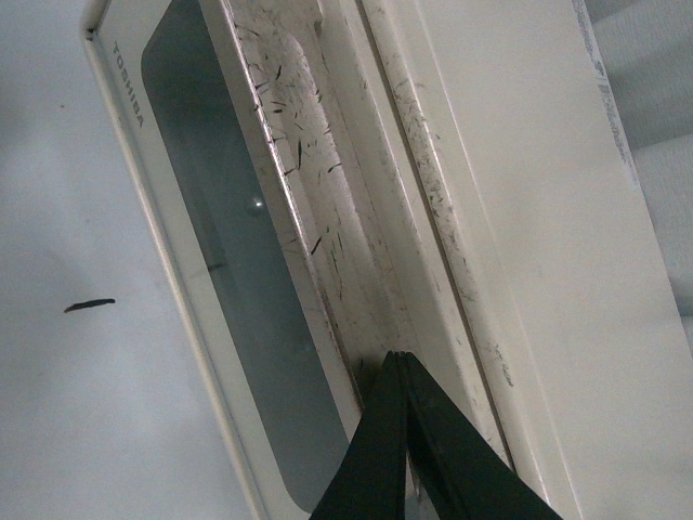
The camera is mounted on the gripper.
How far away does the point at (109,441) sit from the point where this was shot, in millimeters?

Depth: 219 mm.

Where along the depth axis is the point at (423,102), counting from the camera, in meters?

I'd say 0.099 m.

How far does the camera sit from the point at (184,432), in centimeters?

Roughly 24.3 cm.

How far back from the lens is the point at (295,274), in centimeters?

Roughly 9.7 cm from the viewpoint.

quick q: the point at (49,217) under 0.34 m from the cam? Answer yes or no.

yes

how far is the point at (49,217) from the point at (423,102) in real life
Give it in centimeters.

Just about 20.8 cm.

